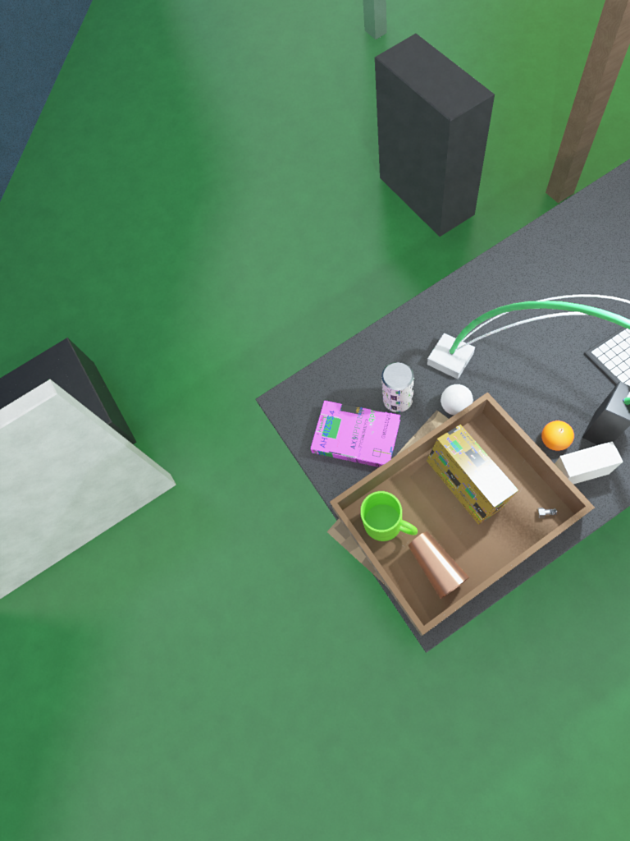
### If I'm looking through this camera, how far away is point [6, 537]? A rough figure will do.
Around 1.9 m.

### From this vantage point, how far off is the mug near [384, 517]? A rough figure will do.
Around 1.2 m.

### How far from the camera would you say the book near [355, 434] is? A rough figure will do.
Around 1.2 m.

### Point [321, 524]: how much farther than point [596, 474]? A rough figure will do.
Around 1.0 m.

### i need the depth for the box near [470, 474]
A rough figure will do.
Around 1.1 m.

